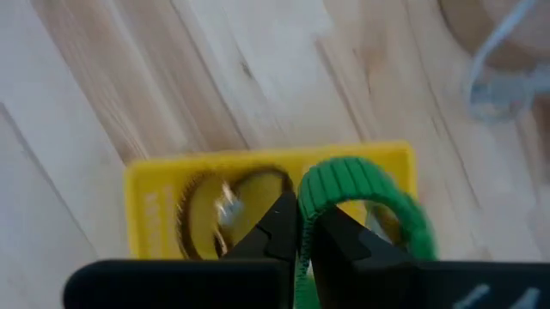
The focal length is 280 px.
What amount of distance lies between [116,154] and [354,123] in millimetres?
169

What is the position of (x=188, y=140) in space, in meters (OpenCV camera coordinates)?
(-0.060, -0.011, 0.192)

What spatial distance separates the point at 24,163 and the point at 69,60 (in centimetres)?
7.1

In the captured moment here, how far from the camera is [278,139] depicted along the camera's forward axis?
0.202 m

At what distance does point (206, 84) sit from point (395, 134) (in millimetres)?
147

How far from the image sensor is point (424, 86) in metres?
0.220

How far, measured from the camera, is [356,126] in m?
0.212

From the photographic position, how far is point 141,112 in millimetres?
186

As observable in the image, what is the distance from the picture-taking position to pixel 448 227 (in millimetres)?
229

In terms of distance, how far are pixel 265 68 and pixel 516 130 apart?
21.9 cm

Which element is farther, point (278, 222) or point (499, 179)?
point (499, 179)

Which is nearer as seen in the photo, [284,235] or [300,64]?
[284,235]

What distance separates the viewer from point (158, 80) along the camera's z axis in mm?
187

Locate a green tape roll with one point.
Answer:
[365, 196]

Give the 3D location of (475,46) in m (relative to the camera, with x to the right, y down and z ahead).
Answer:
(0.155, -0.084, 0.214)

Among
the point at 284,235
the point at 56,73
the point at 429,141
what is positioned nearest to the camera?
the point at 284,235

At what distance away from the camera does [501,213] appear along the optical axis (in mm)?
238

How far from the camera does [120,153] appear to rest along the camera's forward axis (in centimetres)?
18.5

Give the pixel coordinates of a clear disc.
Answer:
[234, 209]
